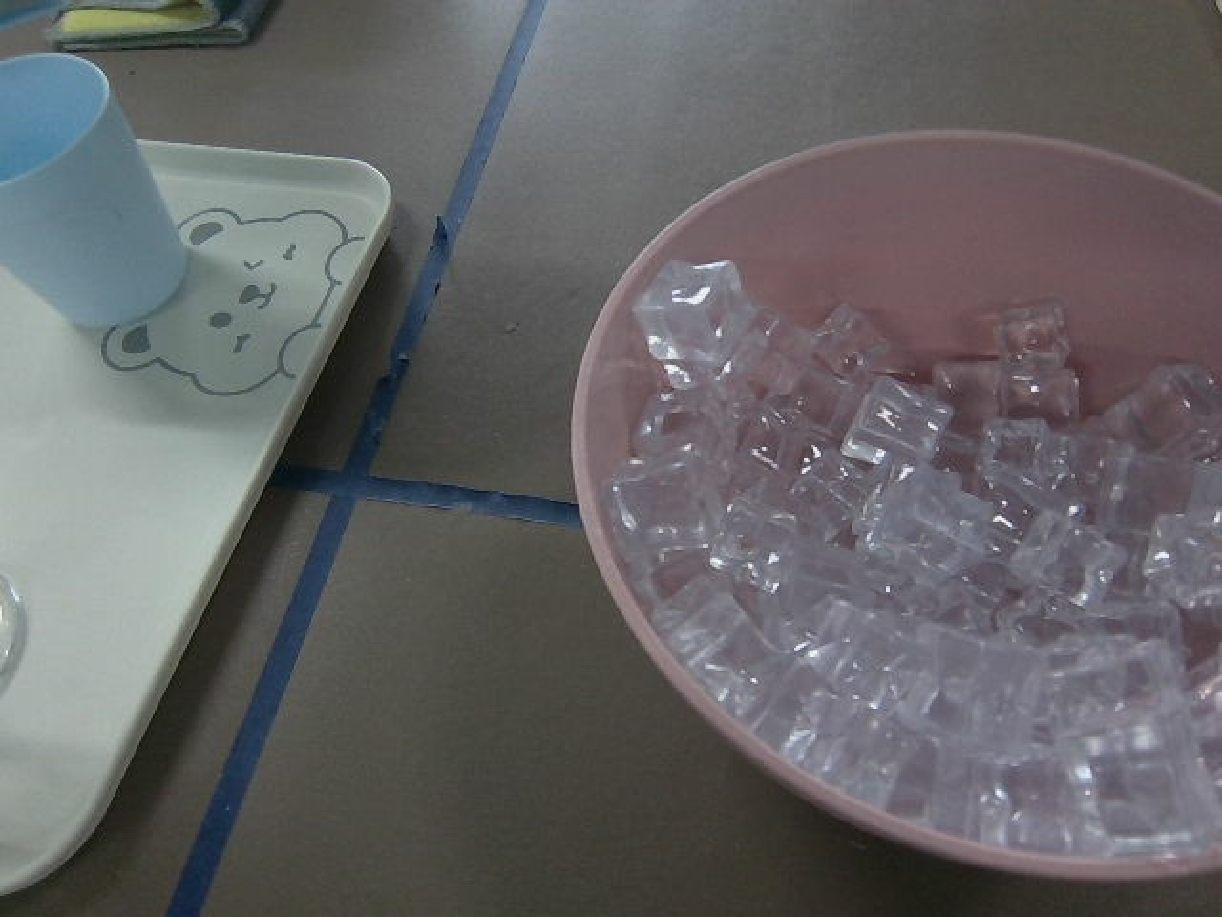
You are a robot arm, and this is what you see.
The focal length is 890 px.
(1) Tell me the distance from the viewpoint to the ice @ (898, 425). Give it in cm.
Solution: It's roughly 26.3 cm from the lens.
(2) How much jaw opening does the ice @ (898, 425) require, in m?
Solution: Approximately 0.024 m.
